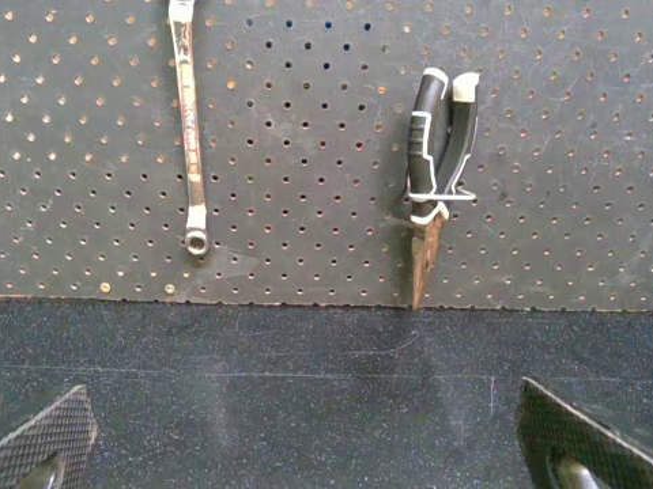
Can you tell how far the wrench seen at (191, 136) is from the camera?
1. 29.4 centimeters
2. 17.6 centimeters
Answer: 1
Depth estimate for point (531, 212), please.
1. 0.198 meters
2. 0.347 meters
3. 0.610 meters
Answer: 2
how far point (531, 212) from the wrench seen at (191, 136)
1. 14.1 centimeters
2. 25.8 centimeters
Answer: 2
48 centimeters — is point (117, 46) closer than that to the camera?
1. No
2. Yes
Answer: 2
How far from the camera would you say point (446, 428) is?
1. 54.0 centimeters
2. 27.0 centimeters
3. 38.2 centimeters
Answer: 2
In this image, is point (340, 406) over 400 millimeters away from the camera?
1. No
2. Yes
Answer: 1
